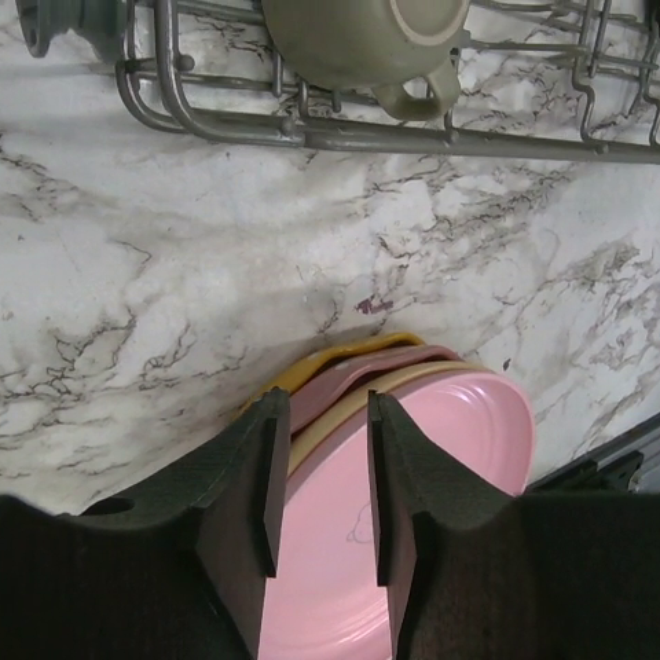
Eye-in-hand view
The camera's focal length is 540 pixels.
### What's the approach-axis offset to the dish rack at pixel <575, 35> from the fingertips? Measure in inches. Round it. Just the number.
10

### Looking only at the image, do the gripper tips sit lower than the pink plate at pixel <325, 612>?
no

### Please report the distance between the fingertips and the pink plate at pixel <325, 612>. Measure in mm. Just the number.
197

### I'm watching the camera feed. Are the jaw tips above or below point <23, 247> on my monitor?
below

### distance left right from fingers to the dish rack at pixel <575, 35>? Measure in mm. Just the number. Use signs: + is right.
+138

